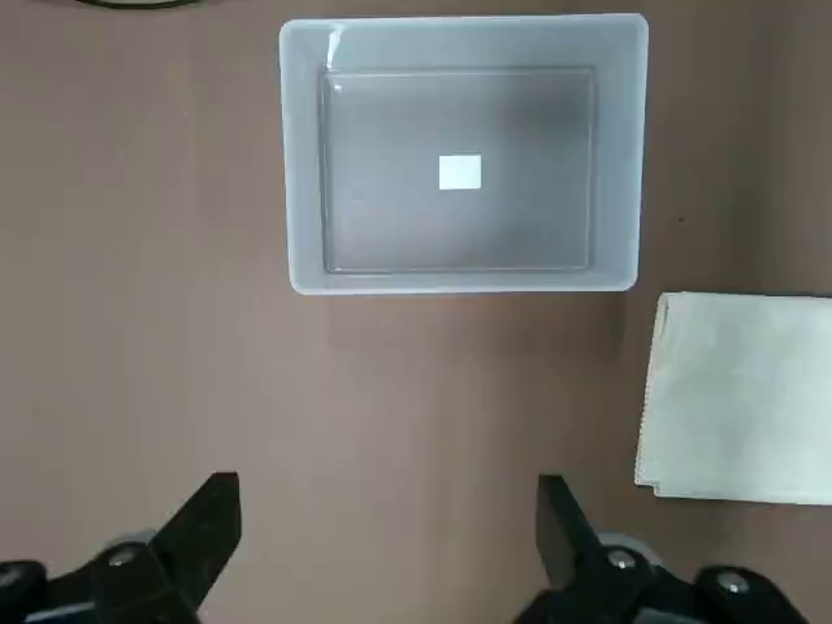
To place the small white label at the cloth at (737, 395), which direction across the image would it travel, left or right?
Right
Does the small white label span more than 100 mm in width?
No
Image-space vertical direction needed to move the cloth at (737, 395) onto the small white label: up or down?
Up
